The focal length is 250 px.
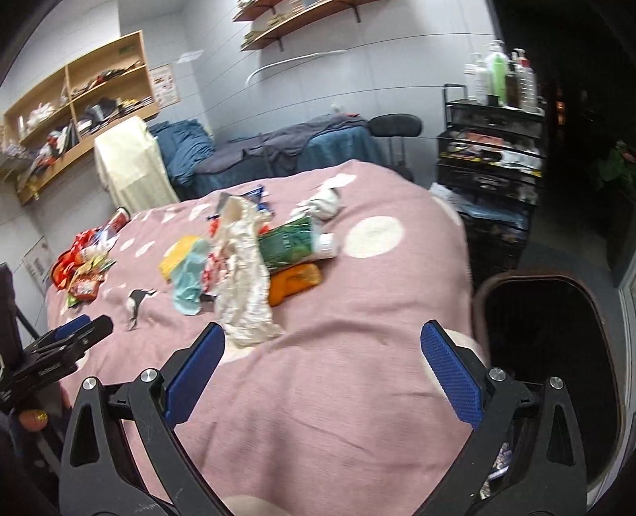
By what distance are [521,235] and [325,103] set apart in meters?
1.418

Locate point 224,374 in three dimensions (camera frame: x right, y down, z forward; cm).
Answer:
(-7.6, 9.1, 16.2)

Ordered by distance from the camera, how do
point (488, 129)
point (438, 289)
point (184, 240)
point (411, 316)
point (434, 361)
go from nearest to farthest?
point (434, 361)
point (411, 316)
point (438, 289)
point (184, 240)
point (488, 129)

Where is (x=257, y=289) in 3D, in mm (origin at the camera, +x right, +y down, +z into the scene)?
(-58, 29, 211)

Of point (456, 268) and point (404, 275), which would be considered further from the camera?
point (456, 268)

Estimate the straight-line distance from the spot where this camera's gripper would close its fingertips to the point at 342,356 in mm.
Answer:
44

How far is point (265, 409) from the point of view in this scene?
130mm

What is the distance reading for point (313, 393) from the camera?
0.456 feet

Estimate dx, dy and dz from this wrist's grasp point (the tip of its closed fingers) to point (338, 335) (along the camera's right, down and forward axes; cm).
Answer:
(1.0, 2.1, 4.1)

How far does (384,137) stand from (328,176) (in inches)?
40.02

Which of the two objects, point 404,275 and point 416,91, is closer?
point 404,275

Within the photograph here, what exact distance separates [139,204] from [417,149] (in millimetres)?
1786

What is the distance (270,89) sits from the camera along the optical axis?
1.623 metres

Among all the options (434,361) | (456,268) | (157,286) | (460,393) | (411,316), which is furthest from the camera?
(157,286)

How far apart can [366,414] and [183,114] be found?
3299 mm

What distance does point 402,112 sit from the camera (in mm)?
1135

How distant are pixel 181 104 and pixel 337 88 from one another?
217.6 centimetres

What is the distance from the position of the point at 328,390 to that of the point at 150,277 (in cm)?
38.4

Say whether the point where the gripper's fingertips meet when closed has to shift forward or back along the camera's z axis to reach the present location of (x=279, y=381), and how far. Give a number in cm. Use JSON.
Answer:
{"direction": "forward", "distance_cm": 2.1}

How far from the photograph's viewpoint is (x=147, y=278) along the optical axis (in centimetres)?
36.3

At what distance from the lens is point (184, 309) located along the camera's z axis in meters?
0.248

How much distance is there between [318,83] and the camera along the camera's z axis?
133.9 centimetres

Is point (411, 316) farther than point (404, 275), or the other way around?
point (404, 275)

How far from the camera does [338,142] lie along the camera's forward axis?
1.044 metres

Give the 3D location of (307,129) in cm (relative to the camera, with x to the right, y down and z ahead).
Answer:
(-7.3, -58.7, 102.0)

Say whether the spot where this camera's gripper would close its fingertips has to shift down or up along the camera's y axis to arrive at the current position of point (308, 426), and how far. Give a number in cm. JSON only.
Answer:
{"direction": "down", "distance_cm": 6.5}

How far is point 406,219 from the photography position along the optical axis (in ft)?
0.921
